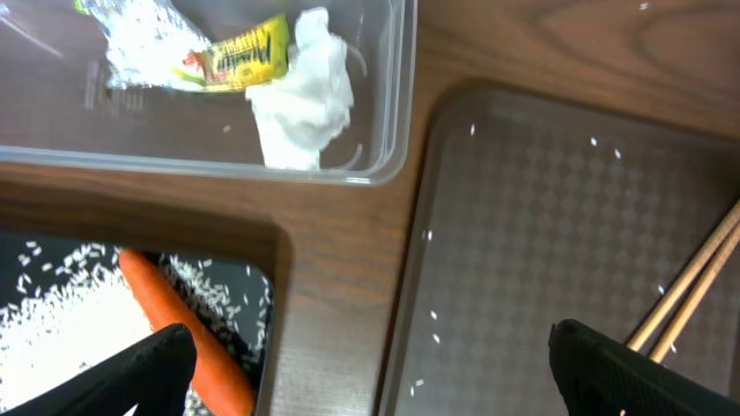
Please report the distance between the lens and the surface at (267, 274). 27.8 cm.
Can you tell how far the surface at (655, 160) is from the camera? 30.4 cm.
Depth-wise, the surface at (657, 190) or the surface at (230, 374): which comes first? The surface at (230, 374).
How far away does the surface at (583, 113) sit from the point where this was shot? 29.9 cm.
